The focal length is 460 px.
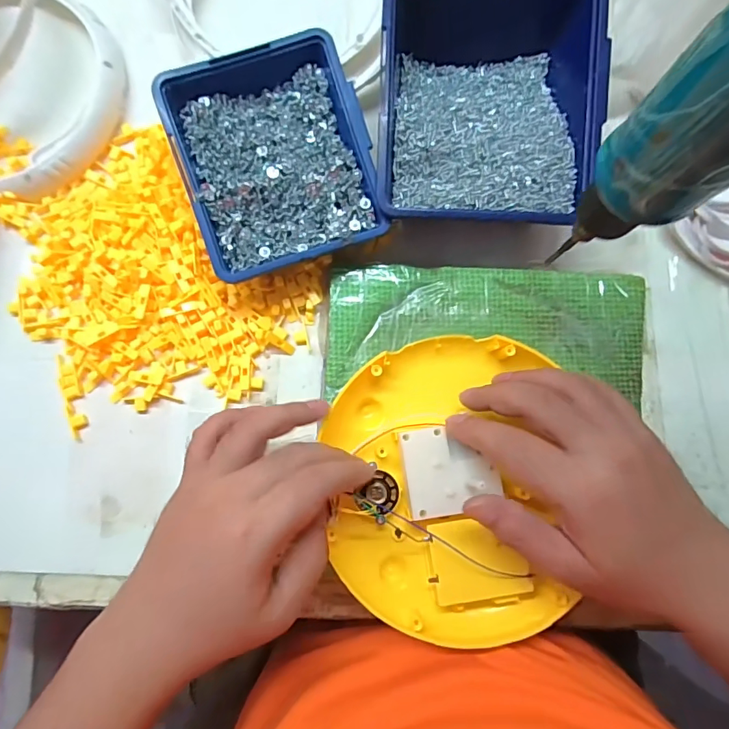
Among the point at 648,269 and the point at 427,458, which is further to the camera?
the point at 648,269

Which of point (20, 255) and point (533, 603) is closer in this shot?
point (533, 603)

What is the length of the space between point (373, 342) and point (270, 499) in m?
0.138

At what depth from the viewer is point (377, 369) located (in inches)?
11.61

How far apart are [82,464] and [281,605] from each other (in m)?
0.185

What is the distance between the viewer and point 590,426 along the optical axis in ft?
0.794

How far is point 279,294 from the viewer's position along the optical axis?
336mm

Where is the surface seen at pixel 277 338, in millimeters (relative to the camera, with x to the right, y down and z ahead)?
(-62, -18, 330)

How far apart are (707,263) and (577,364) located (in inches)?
5.05

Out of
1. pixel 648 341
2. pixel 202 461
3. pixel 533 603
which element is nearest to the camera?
pixel 202 461

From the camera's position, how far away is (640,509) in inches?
8.93

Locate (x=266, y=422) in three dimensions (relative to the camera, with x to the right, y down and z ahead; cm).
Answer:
(-5.5, 3.3, 25.8)

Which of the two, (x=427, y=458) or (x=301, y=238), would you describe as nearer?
(x=427, y=458)

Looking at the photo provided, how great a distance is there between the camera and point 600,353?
33.0 cm

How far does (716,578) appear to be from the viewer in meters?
0.232

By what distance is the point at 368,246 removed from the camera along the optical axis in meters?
0.346

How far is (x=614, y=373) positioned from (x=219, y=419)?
26.8 centimetres

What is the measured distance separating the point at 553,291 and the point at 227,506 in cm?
26.1

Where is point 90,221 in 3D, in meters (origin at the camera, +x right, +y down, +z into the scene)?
(-0.197, -0.103, 0.332)

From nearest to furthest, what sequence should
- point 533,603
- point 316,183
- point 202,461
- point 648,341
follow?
point 202,461 → point 533,603 → point 316,183 → point 648,341

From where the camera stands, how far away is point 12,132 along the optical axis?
1.149 feet

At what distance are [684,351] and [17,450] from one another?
485 millimetres

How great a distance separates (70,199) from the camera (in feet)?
1.122
